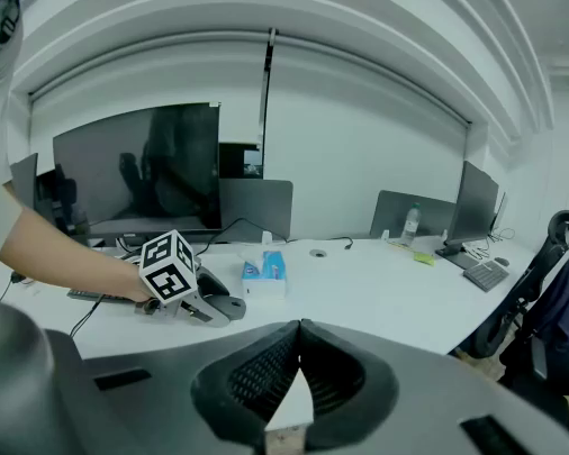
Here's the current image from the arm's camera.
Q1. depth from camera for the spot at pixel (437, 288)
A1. 0.416 m.

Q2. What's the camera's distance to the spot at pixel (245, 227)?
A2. 0.650 m.

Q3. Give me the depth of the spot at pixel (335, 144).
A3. 0.855 m.

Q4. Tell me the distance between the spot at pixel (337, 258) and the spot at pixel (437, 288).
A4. 0.373 m.

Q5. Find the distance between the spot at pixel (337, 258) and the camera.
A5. 0.597 m.

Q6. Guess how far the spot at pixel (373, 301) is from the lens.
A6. 0.386 m.

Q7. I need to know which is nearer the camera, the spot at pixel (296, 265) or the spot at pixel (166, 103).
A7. The spot at pixel (296, 265).

